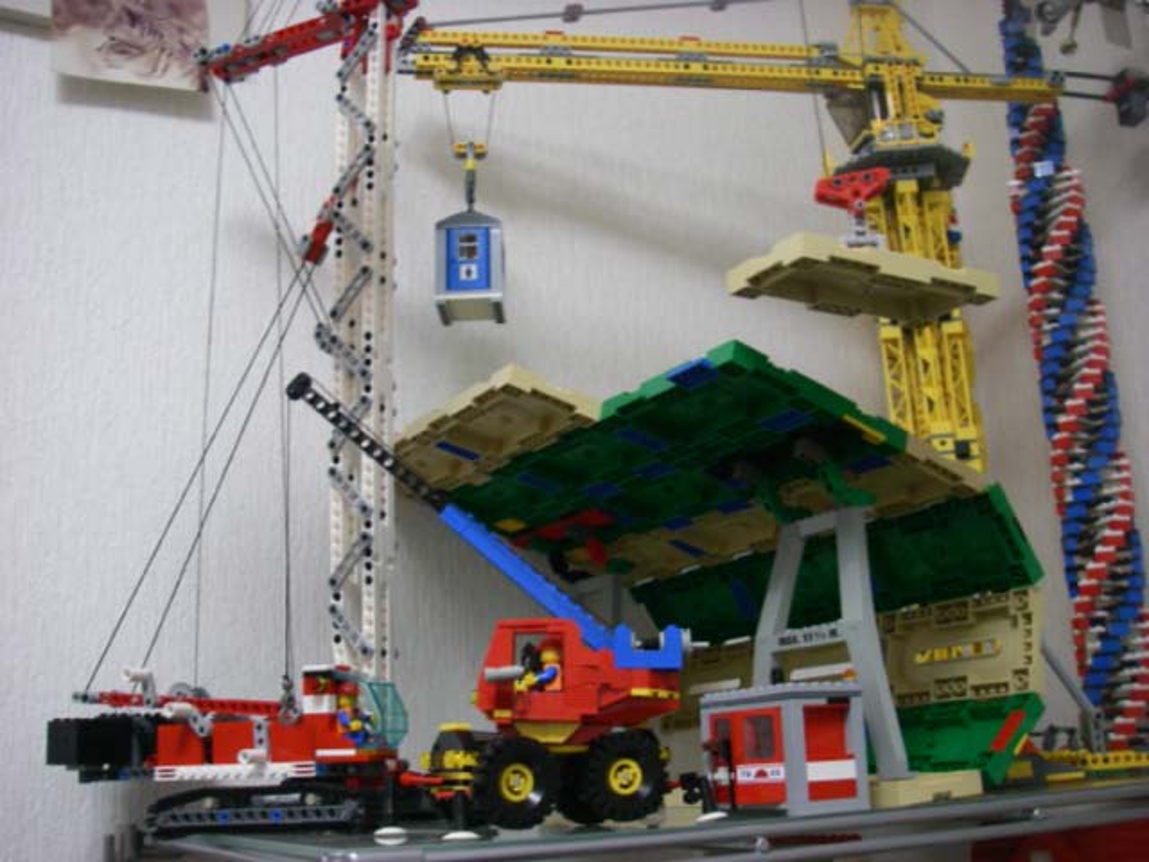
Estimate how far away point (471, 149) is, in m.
0.95
